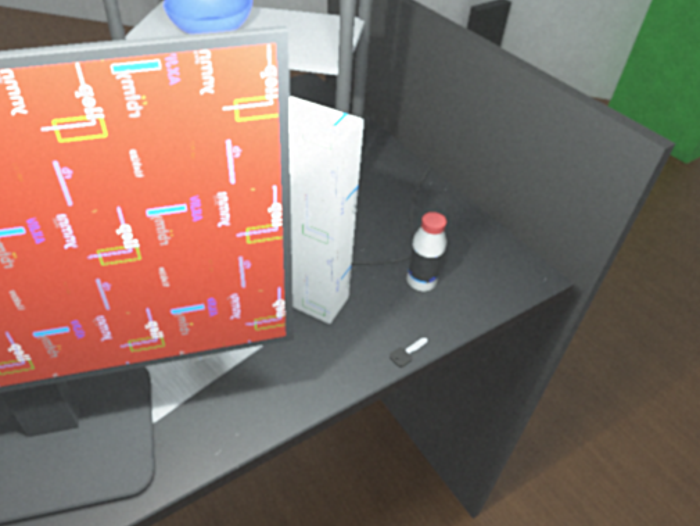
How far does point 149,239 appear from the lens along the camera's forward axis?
47.8 centimetres

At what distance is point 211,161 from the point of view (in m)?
0.441

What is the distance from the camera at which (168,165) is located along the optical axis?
43.3 centimetres

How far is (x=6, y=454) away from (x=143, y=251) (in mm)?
337

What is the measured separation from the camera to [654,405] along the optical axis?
1.829 meters

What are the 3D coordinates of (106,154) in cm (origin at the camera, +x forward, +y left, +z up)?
(41.1, 17.9, 7.9)

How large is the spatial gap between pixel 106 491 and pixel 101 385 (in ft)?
0.444

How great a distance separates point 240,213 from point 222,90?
11.5 cm

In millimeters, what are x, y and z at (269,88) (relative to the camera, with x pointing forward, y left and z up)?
(411, 59, 126)

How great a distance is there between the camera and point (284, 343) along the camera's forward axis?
776 millimetres

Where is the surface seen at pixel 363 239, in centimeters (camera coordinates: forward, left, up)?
(92.4, -1.9, 3.8)

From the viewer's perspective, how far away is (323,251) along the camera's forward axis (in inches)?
27.90

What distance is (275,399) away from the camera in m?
0.718

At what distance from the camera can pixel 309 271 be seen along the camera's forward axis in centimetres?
74.6

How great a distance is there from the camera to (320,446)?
65.31 inches
